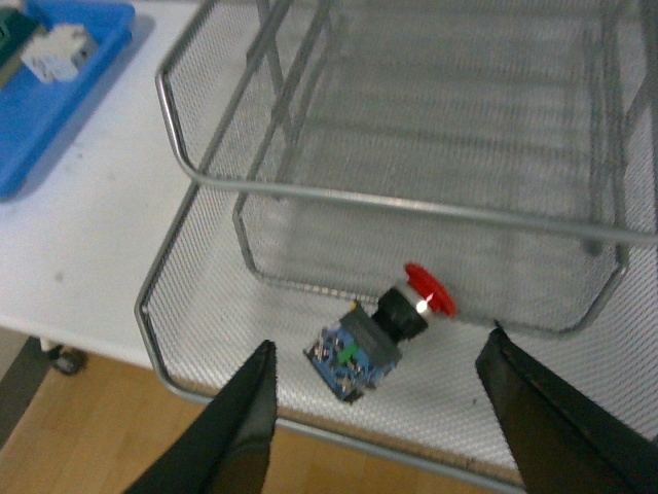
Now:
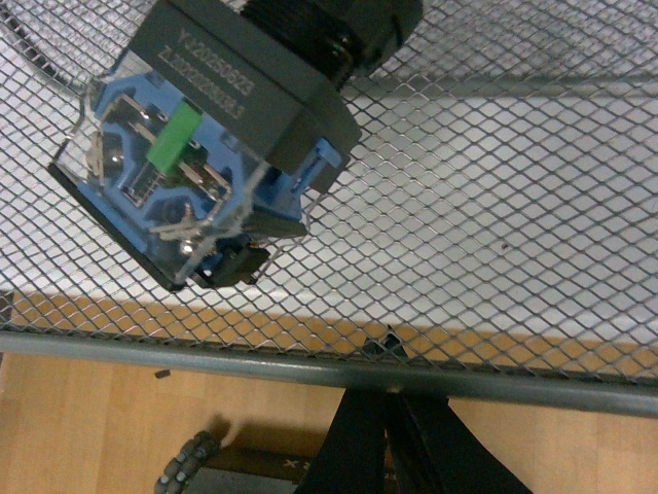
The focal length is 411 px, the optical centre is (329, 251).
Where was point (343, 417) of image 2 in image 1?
on the gripper
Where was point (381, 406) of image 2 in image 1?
on the gripper
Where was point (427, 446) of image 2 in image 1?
on the gripper
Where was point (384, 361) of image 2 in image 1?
on the gripper
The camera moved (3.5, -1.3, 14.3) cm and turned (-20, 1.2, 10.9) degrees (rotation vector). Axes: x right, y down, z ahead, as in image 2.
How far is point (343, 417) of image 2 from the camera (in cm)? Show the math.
In image 1: it moves with the camera, so can't triangulate
Depth ≈ 7.2 cm
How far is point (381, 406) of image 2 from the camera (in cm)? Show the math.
In image 1: it moves with the camera, so can't triangulate
Depth ≈ 7.4 cm
